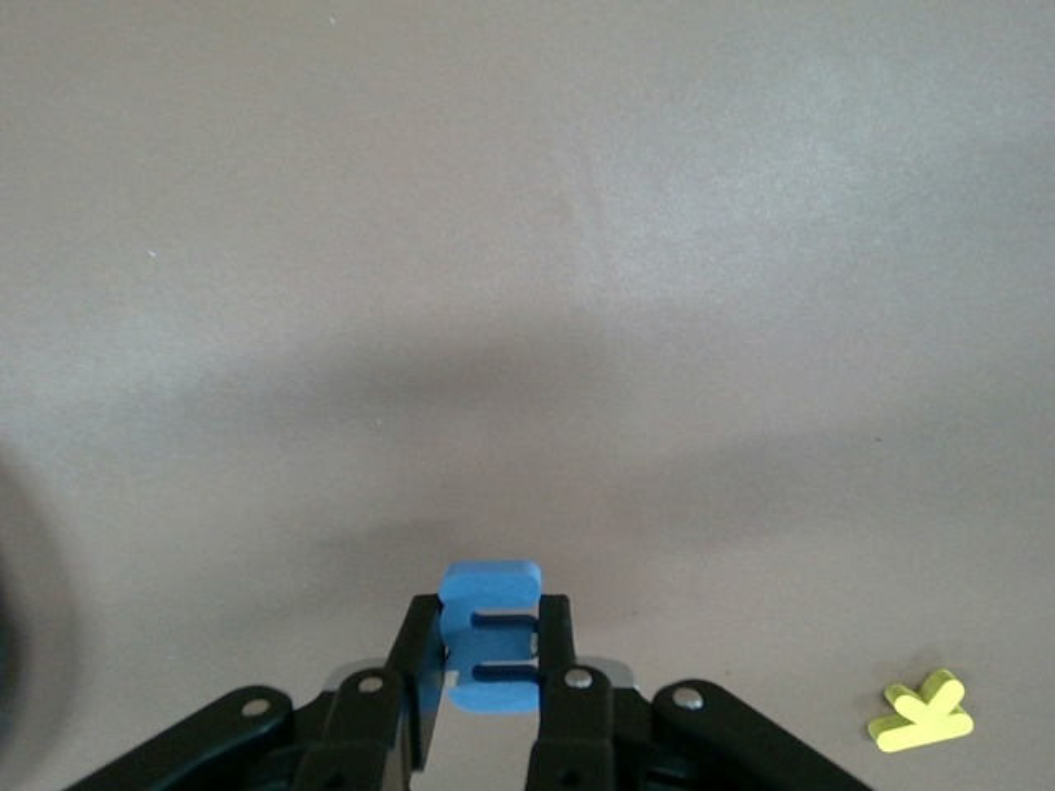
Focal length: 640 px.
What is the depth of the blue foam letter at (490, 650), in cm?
15.3
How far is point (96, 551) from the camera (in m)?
0.249
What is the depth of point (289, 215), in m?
0.222
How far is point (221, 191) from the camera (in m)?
0.222
